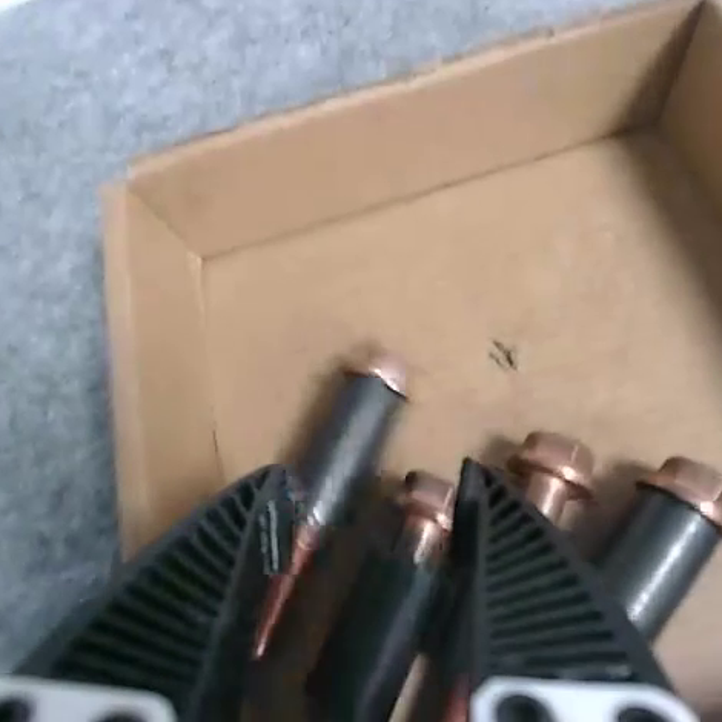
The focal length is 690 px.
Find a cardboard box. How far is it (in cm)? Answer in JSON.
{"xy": [589, 195], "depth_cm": 18.8}
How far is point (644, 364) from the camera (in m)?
0.166
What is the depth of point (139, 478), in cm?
13.5
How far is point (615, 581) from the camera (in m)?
0.133
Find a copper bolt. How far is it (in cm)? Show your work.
Position in the image: (555, 464)
Opposite edges: (529, 433), (576, 499)
Apparent span = √((576 - 529)² + (499 - 433)²) = 81 px
Actual span ≈ 1.6 cm
Depth = focal length · actual span / apparent span = 690 · 1.6 / 81 = 13.6 cm
